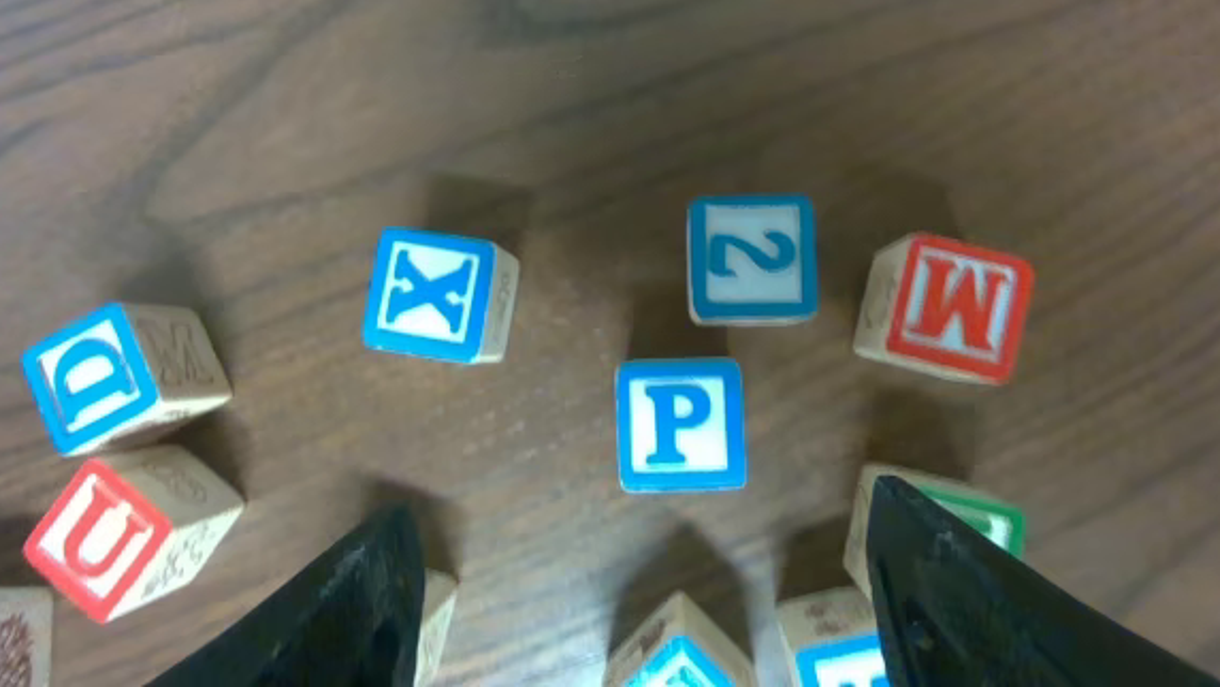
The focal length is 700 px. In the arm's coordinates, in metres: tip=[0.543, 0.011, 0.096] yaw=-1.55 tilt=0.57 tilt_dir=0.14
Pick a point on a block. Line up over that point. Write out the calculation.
Block: pixel (133, 528)
Where the gripper would land: (648, 489)
Error right in the image: about -0.129 m
Error up in the image: about -0.013 m
Image right, in the arm's axes = (cos(yaw), sin(yaw)) = (cos(-1.55), sin(-1.55)) = (0.021, -1.000)
Image up, in the arm's axes = (-sin(yaw), cos(yaw)) = (1.000, 0.021)
Move = error right * image right + error up * image up = -0.129 * (0.021, -1.000) + (-0.013) * (1.000, 0.021) = (-0.016, 0.129) m
New position = tip + move = (0.543, 0.011) + (-0.016, 0.129) = (0.527, 0.140) m
Length of the move = sqrt((-0.016)^2 + 0.129^2) = 0.130 m
Lined up before the move (within 0.02 m)? 0.130 >= 0.02, so no
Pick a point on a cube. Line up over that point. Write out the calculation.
Cube: pixel (124, 370)
Where the gripper would land: (648, 489)
Error right in the image: about -0.134 m
Error up in the image: about 0.027 m
Image right, in the arm's axes = (cos(yaw), sin(yaw)) = (cos(-1.55), sin(-1.55)) = (0.021, -1.000)
Image up, in the arm's axes = (-sin(yaw), cos(yaw)) = (1.000, 0.021)
Move = error right * image right + error up * image up = -0.134 * (0.021, -1.000) + 0.027 * (1.000, 0.021) = (0.024, 0.135) m
New position = tip + move = (0.543, 0.011) + (0.024, 0.135) = (0.567, 0.146) m
Length of the move = sqrt(0.024^2 + 0.135^2) = 0.137 m
Lined up before the move (within 0.02 m)? 0.137 >= 0.02, so no
